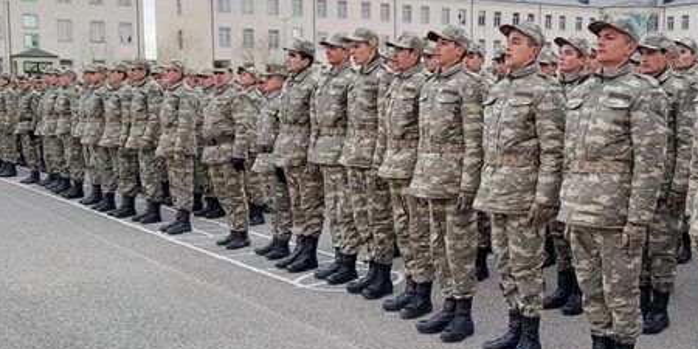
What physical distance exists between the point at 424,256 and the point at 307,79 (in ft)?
8.56

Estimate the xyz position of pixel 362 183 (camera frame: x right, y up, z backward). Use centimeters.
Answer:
(12, -8, -695)

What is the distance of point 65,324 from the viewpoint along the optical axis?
5828 mm

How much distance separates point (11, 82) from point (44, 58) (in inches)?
1562

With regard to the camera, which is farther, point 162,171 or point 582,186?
point 162,171

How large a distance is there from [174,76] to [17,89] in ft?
20.9

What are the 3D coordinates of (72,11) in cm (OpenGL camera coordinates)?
(-1877, 1106, -5551)

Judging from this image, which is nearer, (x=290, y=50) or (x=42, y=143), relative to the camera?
(x=290, y=50)

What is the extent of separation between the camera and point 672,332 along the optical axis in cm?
553

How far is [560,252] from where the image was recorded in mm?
6687

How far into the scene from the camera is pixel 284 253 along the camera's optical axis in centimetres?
822

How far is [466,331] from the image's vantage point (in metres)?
5.43

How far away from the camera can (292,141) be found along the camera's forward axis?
779cm

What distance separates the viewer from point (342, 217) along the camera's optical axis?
23.7 ft

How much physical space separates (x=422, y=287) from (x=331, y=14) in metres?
60.4

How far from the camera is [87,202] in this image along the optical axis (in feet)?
39.3

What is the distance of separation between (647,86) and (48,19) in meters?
55.8

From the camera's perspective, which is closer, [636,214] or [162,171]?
[636,214]

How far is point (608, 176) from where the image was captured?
14.6 ft

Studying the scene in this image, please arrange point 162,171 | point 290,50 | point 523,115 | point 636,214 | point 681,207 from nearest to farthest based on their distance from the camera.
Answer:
point 636,214
point 523,115
point 681,207
point 290,50
point 162,171

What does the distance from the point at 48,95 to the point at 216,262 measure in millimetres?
6568

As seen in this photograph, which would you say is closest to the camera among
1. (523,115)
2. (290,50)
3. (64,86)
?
(523,115)

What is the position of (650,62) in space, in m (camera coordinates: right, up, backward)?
(2.30, 0.85, -6.06)
